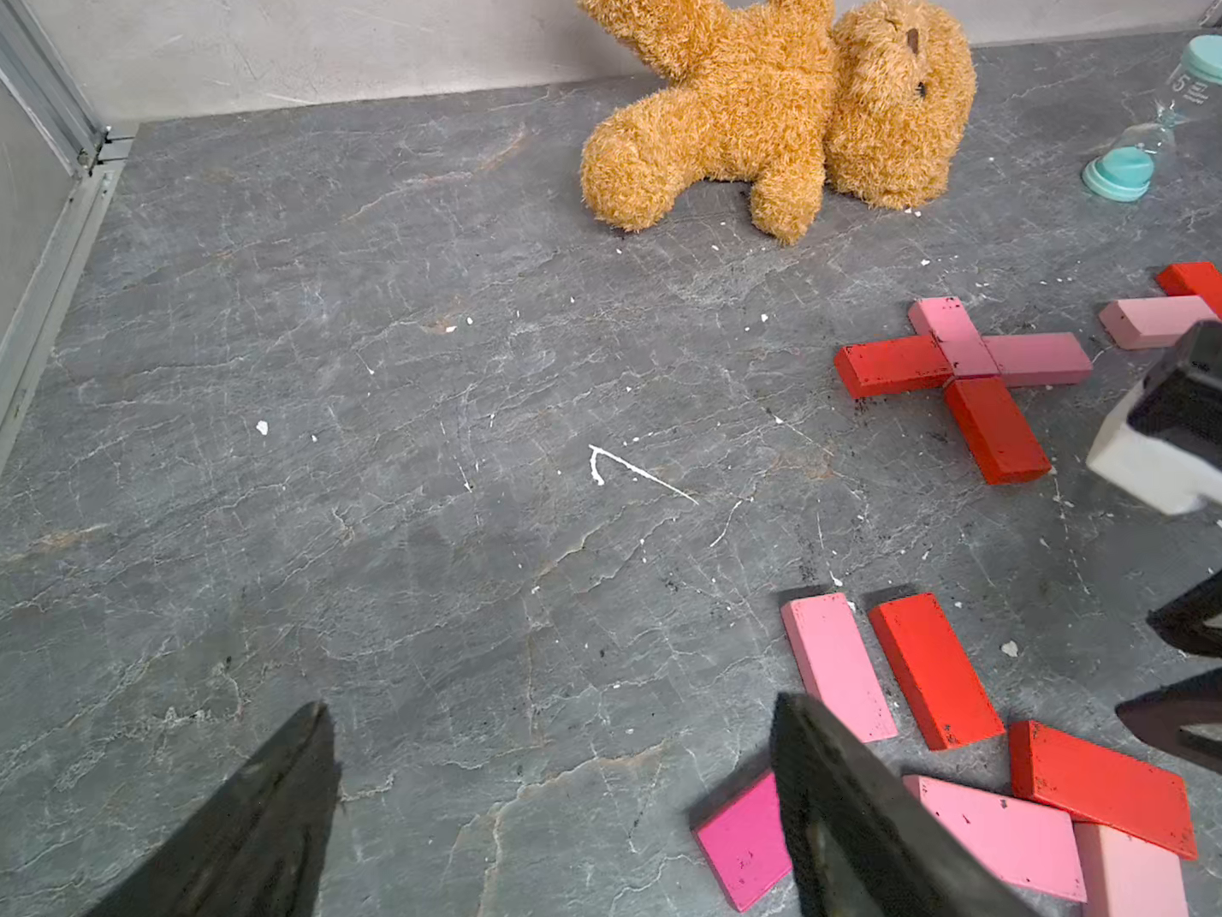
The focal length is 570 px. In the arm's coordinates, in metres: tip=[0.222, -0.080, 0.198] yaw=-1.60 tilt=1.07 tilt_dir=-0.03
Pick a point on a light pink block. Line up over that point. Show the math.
Light pink block: pixel (1132, 873)
Spot straight below the gripper: (557, 797)
Error right in the image ≈ 0.230 m
Error up in the image ≈ -0.025 m
Image right, in the arm's axes = (cos(yaw), sin(yaw)) = (cos(-1.60), sin(-1.60)) = (-0.029, -1.000)
Image up, in the arm's axes = (-sin(yaw), cos(yaw)) = (1.000, -0.029)
Move = error right × image right + error up × image up = 0.230 × (-0.029, -1.000) + (-0.025) × (1.000, -0.029) = (-0.032, -0.229) m
New position = tip + move = (0.222, -0.080) + (-0.032, -0.229) = (0.190, -0.309) m
Distance to move = √((-0.032)² + (-0.229)²) = 0.231 m
Already lined up (within 0.02 m)? 0.231 ≥ 0.02, so no
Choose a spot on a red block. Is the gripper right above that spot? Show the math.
Red block: pixel (1115, 791)
Spot straight below the gripper: (557, 797)
Error right in the image ≈ 0.236 m
Error up in the image ≈ 0.001 m
Image right, in the arm's axes = (cos(yaw), sin(yaw)) = (cos(-1.60), sin(-1.60)) = (-0.029, -1.000)
Image up, in the arm's axes = (-sin(yaw), cos(yaw)) = (1.000, -0.029)
Move = error right × image right + error up × image up = 0.236 × (-0.029, -1.000) + 0.001 × (1.000, -0.029) = (-0.006, -0.236) m
New position = tip + move = (0.222, -0.080) + (-0.006, -0.236) = (0.216, -0.316) m
Distance to move = √((-0.006)² + (-0.236)²) = 0.236 m
Lined up (within 0.02 m)? 0.236 ≥ 0.02, so no
